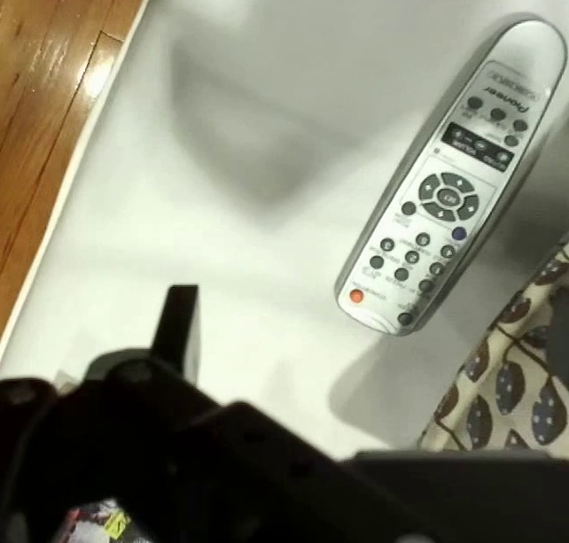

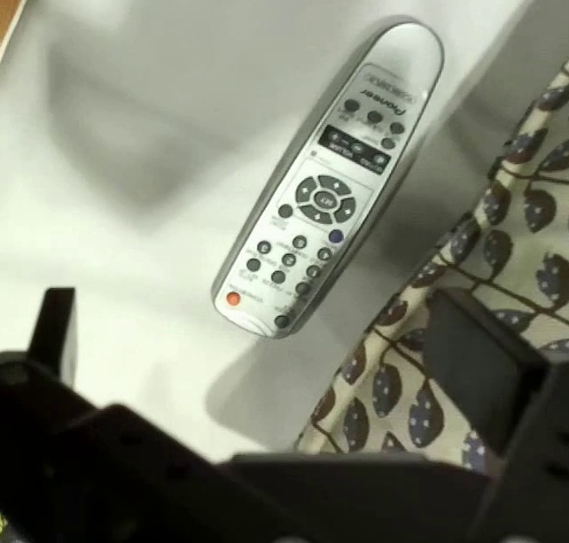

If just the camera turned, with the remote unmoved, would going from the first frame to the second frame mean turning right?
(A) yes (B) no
A
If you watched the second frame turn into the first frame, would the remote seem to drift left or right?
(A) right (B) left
A
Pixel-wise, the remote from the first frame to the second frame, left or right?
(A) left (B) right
A
